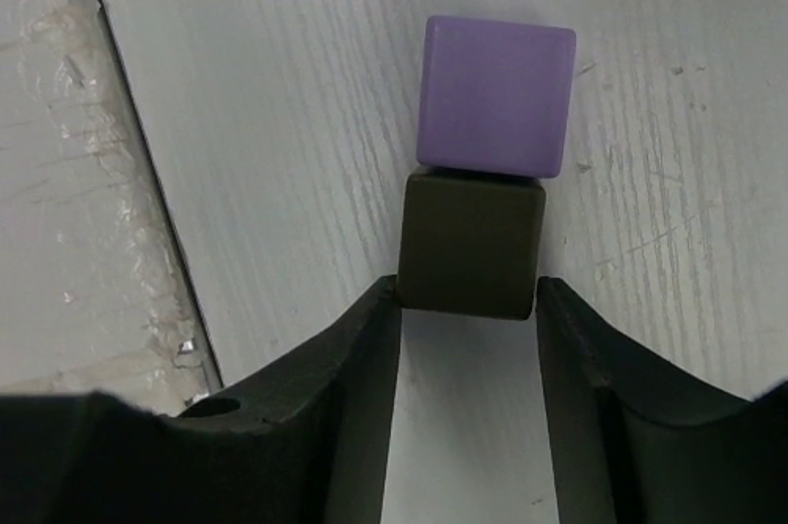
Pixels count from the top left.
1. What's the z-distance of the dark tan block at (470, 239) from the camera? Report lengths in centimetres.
Somewhere near 12.9 cm.
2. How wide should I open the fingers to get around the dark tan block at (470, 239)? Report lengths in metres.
I'd estimate 0.028 m.
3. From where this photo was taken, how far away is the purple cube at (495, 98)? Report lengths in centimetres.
Roughly 12.1 cm.
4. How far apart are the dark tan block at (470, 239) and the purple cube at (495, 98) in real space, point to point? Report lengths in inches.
About 1.2 in, straight-line.
